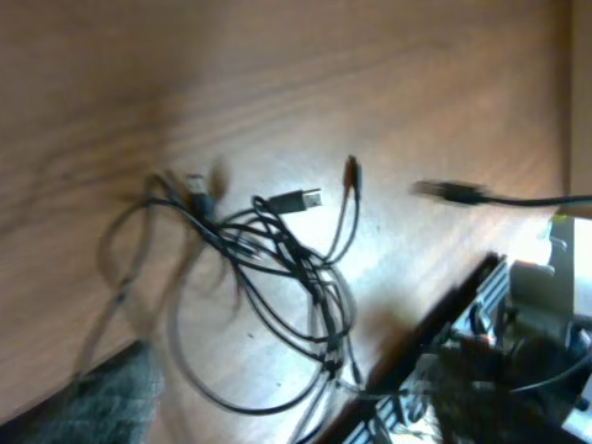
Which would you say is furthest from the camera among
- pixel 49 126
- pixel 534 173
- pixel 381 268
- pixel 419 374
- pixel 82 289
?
pixel 534 173

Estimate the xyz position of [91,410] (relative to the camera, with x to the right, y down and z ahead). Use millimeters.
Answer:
(-35, 32, 68)

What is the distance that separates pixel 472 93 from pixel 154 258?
44.5 centimetres

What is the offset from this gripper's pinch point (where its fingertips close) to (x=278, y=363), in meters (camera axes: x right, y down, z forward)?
(-0.016, 0.092, 0.262)

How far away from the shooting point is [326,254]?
0.38 m

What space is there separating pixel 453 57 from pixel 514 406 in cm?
48.4

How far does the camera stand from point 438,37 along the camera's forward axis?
17.44 inches

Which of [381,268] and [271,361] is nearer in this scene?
[271,361]

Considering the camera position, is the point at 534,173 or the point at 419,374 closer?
the point at 419,374

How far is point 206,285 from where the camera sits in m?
0.30

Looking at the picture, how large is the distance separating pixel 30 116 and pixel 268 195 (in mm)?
166

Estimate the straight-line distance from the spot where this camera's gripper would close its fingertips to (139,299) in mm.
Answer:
201

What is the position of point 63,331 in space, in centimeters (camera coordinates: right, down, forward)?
(-13.9, 6.5, 23.9)

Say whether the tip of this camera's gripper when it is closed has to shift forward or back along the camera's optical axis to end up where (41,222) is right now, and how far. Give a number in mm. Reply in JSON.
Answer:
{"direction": "forward", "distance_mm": 129}

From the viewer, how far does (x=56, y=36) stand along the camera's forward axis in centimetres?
21.6

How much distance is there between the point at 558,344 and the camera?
1.362 ft

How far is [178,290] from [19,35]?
0.17 meters

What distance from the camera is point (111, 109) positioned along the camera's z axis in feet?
0.78

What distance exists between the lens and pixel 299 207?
33.5 centimetres

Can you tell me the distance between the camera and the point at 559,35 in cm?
66.8

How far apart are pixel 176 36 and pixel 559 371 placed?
45.4 centimetres

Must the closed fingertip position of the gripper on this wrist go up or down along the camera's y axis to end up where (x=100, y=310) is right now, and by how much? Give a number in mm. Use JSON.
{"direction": "down", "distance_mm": 22}

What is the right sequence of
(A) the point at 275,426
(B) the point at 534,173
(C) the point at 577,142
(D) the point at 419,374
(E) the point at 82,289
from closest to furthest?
(E) the point at 82,289
(A) the point at 275,426
(D) the point at 419,374
(B) the point at 534,173
(C) the point at 577,142

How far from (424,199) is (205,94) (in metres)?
0.30

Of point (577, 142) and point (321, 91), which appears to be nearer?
point (321, 91)

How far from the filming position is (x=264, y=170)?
0.32 metres

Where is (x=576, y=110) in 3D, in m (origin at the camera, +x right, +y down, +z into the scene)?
(0.534, -0.212, 0.750)
